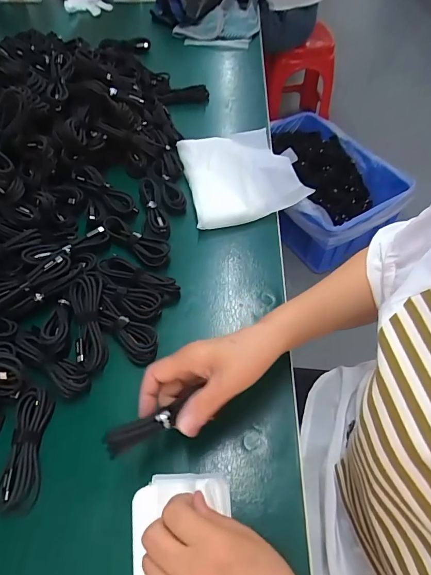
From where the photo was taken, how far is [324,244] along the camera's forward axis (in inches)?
51.77

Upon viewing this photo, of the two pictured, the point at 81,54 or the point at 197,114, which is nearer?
the point at 81,54

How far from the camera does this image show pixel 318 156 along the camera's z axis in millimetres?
1493

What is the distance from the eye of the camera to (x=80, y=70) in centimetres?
61.3

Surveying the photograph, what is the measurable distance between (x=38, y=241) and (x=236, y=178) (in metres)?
0.281

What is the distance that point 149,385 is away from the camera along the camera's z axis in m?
0.346

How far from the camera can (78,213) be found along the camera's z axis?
0.552 metres

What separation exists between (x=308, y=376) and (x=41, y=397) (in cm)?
35.2

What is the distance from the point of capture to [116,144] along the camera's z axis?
61.2cm

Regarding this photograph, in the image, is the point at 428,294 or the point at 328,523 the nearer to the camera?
the point at 428,294

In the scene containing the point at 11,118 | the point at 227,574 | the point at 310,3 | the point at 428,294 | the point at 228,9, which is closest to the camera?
the point at 227,574

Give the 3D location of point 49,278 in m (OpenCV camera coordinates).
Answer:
(-0.202, -0.011, 0.455)

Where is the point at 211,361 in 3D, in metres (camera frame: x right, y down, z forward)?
(-0.004, 0.065, 0.331)

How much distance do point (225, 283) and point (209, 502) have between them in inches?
10.03

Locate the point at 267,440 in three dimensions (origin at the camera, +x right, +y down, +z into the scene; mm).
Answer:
(53, 155, 381)

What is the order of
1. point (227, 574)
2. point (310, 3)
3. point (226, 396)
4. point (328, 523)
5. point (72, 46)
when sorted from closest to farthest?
1. point (227, 574)
2. point (226, 396)
3. point (328, 523)
4. point (72, 46)
5. point (310, 3)

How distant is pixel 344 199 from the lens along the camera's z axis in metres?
1.489

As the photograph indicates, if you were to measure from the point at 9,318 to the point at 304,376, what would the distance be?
0.399m

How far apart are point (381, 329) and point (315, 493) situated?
0.263 meters

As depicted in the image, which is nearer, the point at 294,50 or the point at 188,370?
the point at 188,370

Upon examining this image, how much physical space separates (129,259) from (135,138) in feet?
0.751

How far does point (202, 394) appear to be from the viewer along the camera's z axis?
322 mm

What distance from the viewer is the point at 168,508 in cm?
29.0
